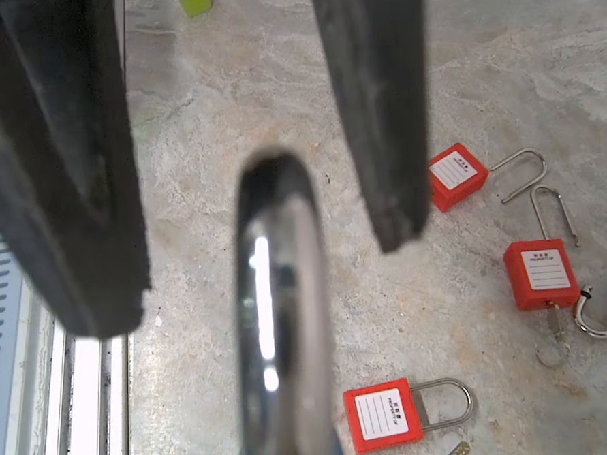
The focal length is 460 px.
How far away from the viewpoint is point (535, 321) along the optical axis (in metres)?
0.35

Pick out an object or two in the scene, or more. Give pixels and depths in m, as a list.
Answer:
- red padlock (380, 418): 0.302 m

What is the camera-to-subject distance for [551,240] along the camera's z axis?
0.36m

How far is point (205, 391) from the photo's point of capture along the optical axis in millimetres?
336

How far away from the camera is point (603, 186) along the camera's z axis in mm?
406

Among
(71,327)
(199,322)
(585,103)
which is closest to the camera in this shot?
(71,327)

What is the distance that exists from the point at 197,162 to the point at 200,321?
6.04 inches

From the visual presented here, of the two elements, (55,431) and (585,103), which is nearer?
(55,431)

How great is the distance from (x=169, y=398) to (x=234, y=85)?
0.999ft

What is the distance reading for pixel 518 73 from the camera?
476mm

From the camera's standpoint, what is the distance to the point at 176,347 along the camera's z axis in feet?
1.16

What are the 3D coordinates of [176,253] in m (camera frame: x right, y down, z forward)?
(-0.113, 0.023, 0.396)

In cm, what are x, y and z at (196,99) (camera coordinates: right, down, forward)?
(-11.4, -12.2, 48.6)

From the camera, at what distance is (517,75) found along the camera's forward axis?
0.47 metres

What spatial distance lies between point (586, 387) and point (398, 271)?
150 mm

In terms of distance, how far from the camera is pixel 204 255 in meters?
0.39

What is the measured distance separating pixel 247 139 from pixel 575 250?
300mm

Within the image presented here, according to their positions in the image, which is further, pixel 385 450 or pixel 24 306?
pixel 24 306
